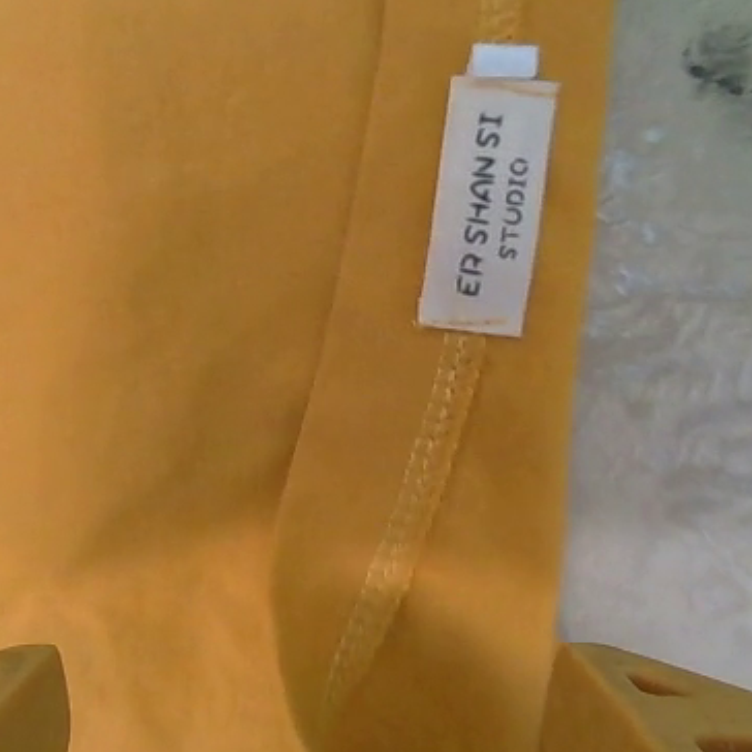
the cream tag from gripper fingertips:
8.0 cm
